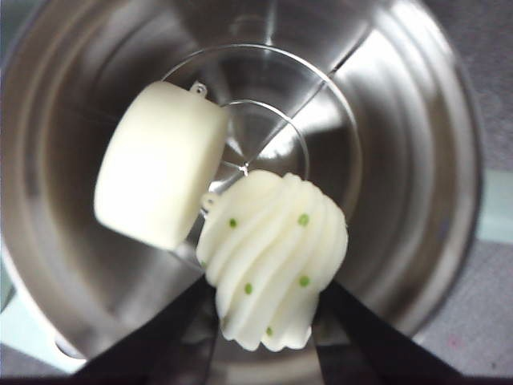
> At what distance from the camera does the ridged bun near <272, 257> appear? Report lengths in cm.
~9.4 cm
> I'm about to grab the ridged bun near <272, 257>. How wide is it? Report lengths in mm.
~39 mm
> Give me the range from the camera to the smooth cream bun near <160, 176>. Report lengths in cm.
~11.9 cm
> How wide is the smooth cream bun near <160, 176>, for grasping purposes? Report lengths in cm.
~3.6 cm
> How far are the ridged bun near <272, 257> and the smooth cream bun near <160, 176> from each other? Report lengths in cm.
~4.9 cm
